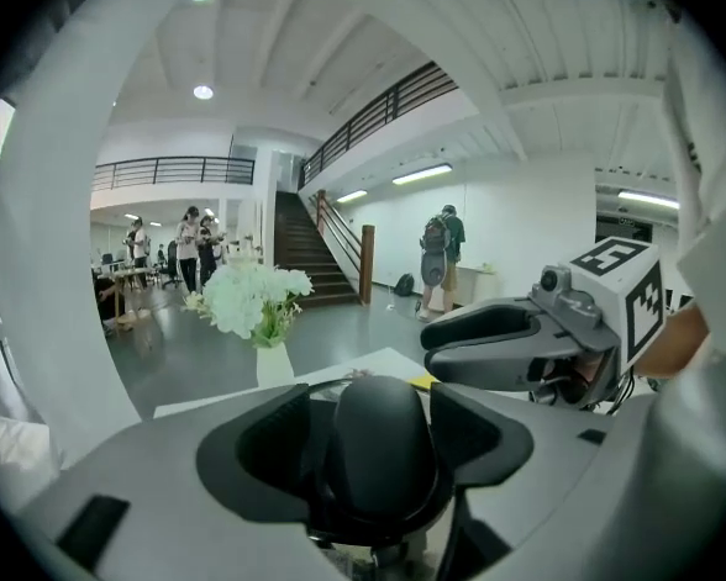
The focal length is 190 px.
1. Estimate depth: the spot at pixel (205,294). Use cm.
22 centimetres
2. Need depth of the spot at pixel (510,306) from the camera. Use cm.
14 centimetres
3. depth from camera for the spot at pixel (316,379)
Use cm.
54 centimetres
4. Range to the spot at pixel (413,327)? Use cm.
224 centimetres
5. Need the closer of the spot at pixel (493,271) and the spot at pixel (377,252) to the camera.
The spot at pixel (493,271)
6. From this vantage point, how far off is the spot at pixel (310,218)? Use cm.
480 centimetres
